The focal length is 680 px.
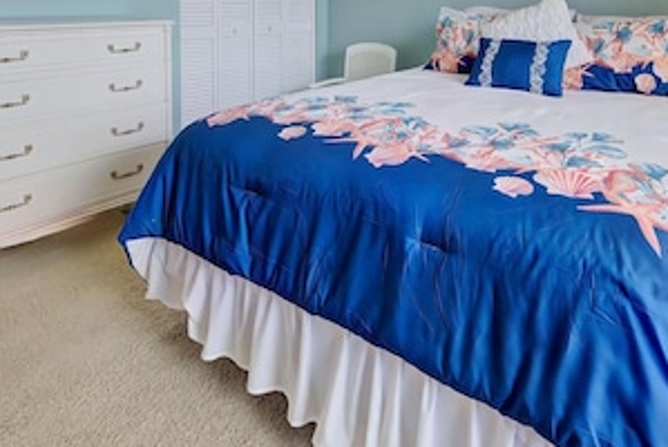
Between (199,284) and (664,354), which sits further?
(199,284)

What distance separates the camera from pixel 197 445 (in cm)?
186

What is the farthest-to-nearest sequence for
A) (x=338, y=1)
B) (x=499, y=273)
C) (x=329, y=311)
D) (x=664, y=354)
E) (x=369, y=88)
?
(x=338, y=1) > (x=369, y=88) > (x=329, y=311) > (x=499, y=273) > (x=664, y=354)

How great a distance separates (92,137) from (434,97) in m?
1.58

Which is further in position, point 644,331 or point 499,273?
point 499,273

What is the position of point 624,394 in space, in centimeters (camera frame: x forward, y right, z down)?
(109, 48, 28)

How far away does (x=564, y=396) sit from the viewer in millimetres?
1150

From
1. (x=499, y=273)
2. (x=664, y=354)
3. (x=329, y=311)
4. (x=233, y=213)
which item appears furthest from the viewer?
(x=233, y=213)

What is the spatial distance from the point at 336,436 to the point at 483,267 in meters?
0.65

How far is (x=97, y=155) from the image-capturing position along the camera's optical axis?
3198mm

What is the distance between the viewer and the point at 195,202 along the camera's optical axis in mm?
2109

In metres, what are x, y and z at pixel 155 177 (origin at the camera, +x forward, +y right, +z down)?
(2.25, -0.57, -0.15)

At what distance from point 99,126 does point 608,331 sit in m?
2.63

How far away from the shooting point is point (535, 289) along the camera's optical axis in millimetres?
1233

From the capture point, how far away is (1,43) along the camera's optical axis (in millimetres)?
2762

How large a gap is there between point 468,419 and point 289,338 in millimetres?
649

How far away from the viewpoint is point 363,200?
1613 millimetres

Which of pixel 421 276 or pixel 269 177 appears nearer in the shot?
pixel 421 276

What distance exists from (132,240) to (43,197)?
0.91 meters

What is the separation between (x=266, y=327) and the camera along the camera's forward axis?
1935 mm

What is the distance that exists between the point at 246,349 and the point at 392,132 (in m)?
0.78

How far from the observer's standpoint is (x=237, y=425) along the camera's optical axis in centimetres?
194

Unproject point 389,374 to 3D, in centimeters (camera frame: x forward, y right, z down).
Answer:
(157, 13, 35)
